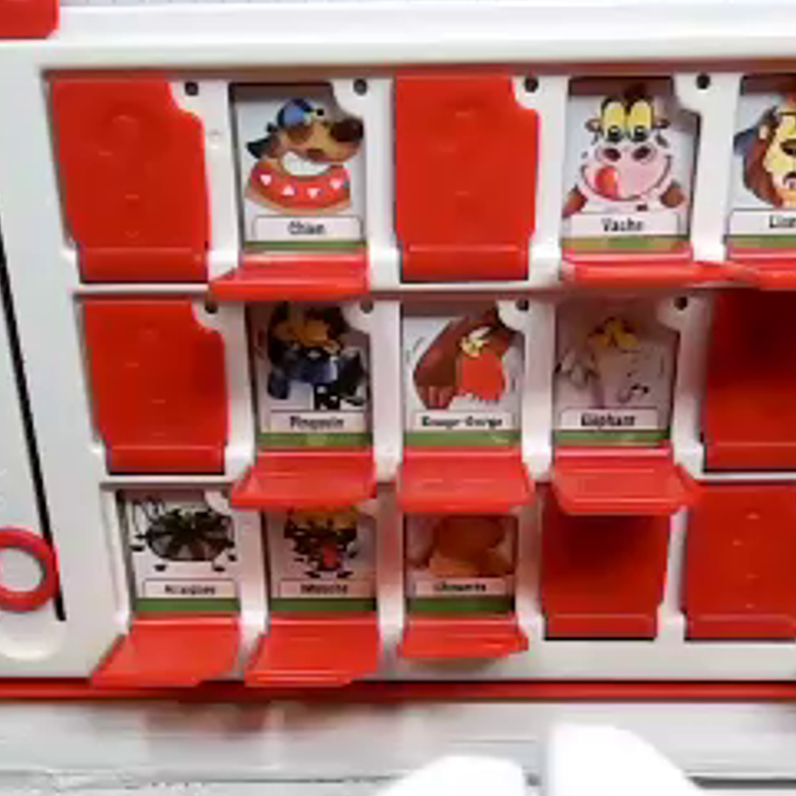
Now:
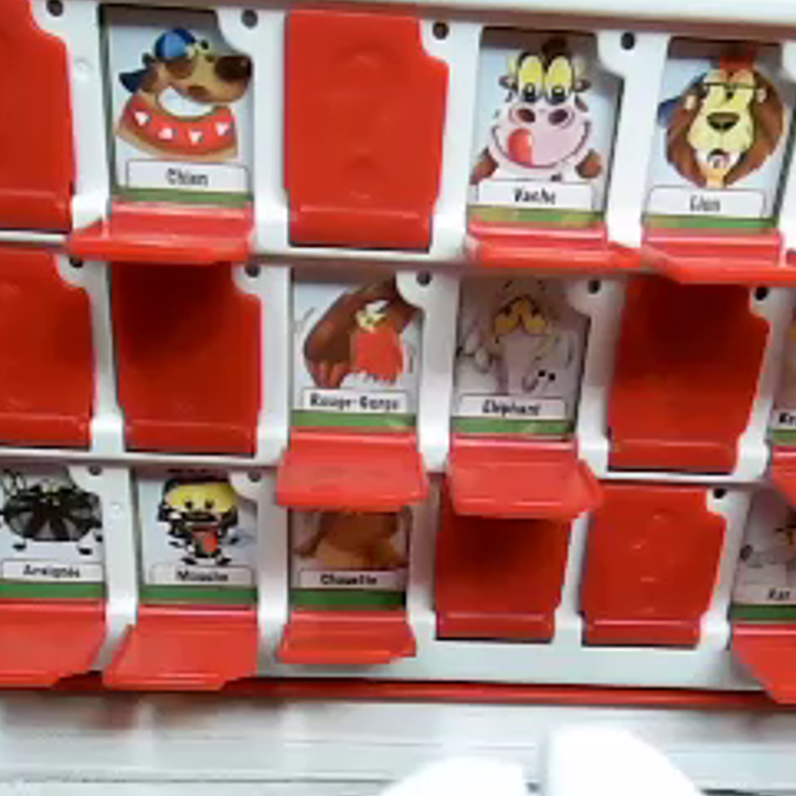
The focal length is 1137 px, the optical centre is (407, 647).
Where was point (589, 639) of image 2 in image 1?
[692, 635]
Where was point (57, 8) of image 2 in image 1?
[193, 89]
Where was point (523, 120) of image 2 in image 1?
[609, 158]
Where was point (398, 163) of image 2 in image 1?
[495, 203]
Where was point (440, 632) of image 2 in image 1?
[549, 633]
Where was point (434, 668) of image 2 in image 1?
[544, 668]
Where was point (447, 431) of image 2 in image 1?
[549, 443]
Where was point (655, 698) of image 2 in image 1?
[759, 691]
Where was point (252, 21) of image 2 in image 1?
[363, 88]
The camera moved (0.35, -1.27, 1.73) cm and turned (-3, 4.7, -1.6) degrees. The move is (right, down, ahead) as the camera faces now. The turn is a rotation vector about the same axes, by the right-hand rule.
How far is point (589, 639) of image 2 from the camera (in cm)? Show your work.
Same point in image 1: (692, 635)
Lens distortion: small
Without the rotation = (692, 635) rotated by (3, -4.7, 1.6) degrees = (596, 583)
Shift in y = 583 - 639 = -56 px
Pixels from centre = 583 - 647 = -64 px
Depth = (focal length × move down - pixels from centre × move ahead) / shift = (1137 × (-1.27) - (-64) × 1.73) / (-56) = (-1443.99 - (-110.72)) / (-56) = -1333.27 / (-56) = 23.8 cm
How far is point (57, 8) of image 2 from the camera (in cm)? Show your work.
Same point in image 1: (193, 89)
Lens distortion: small
Without the rotation = (193, 89) rotated by (3, -4.7, 1.6) degrees = (105, -6)
Shift in x = 105 - 57 = 48 px
Pixels from centre = 105 - 407 = -302 px
Depth = (focal length × move right - pixels from centre × move ahead) / shift = (1137 × 0.35 - (-302) × 1.73) / 48 = (397.95 - (-522.46)) / 48 = 920.41 / 48 = 19.2 cm
